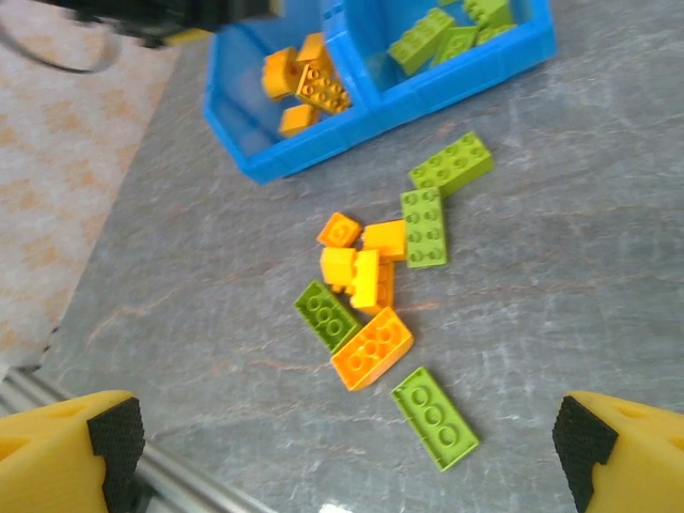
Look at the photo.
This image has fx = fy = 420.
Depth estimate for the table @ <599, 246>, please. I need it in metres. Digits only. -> 0.287
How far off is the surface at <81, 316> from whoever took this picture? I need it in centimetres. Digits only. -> 59.7
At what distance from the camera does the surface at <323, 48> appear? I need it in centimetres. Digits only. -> 47.5
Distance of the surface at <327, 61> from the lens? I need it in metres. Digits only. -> 0.475
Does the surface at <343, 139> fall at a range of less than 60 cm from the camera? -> Yep
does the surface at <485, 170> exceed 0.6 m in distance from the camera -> Nope
